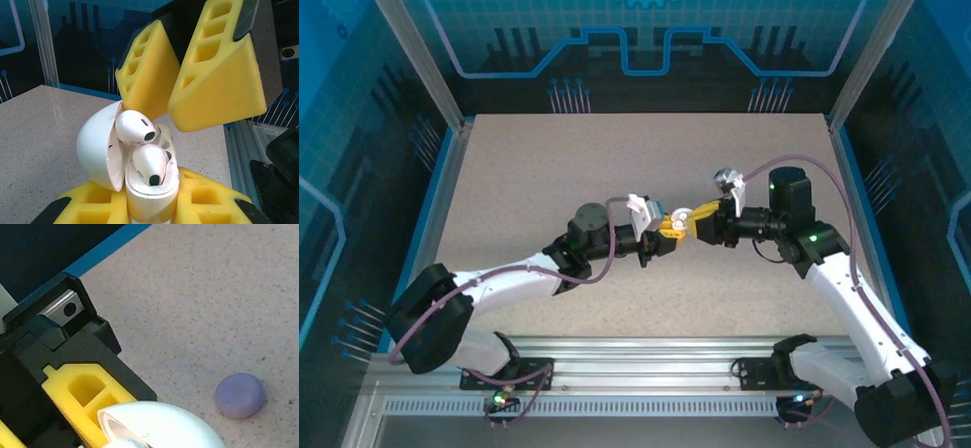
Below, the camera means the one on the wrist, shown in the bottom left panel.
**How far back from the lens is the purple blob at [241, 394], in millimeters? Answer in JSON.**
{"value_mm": 410}

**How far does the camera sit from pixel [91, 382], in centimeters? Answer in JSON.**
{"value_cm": 13.6}

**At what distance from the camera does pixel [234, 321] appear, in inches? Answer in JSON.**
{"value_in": 20.1}

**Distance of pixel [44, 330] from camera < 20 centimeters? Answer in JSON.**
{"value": true}

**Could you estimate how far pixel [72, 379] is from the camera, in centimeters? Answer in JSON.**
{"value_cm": 13.4}

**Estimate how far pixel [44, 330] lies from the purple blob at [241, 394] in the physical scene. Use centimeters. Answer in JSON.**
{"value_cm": 30.0}

